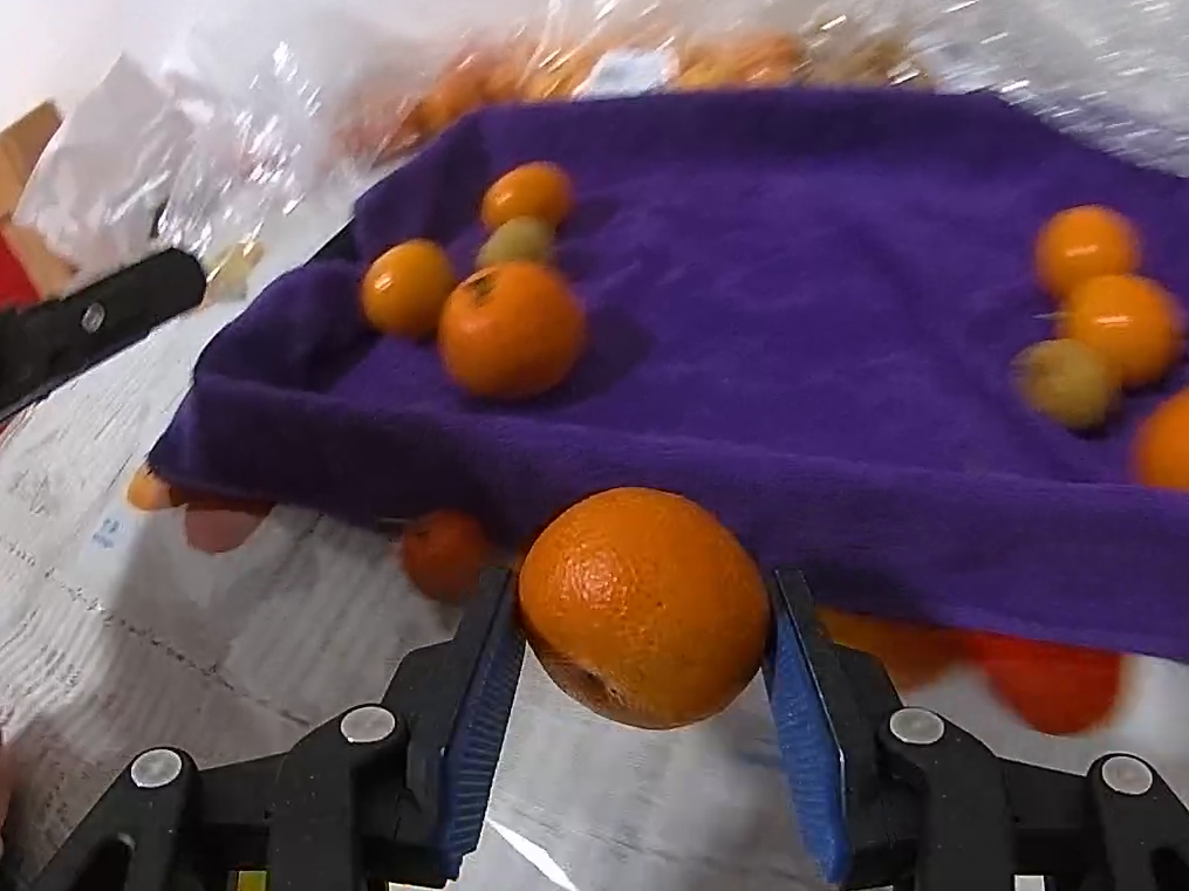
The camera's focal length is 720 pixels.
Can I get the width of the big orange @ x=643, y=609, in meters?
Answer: 0.040 m
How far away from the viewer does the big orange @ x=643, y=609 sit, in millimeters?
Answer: 101 mm
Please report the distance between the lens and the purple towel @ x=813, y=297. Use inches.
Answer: 8.9 in
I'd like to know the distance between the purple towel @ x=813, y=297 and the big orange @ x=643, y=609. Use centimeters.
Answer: 15.0 cm
